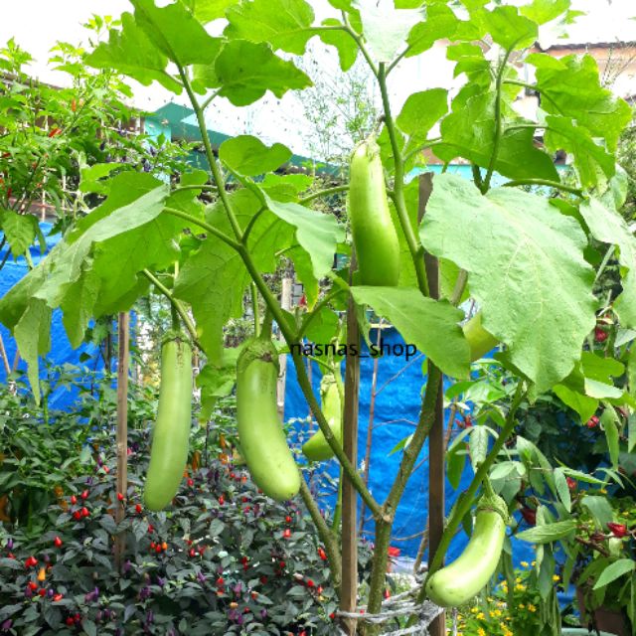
What is the longest measurement of the large green leaf at pixel (x=518, y=270)?
[1] 7.9 inches [2] 16.4 inches
Answer: [1] 7.9 inches
Is the breadth of the wooden stake at pixel (x=346, y=488) smaller than 1.6 inches?
[1] No [2] Yes
Answer: [2] Yes
Give me the width of the long green eggplant at pixel (x=171, y=422), please.
[1] 4.6 inches [2] 8.1 inches [3] 1.5 inches [4] 2.7 inches
Answer: [3] 1.5 inches
Is it the large green leaf at pixel (x=518, y=270) or the plant stem at pixel (x=399, y=491) that's farther from the camera?
[1] the plant stem [2] the large green leaf
Answer: [1] the plant stem
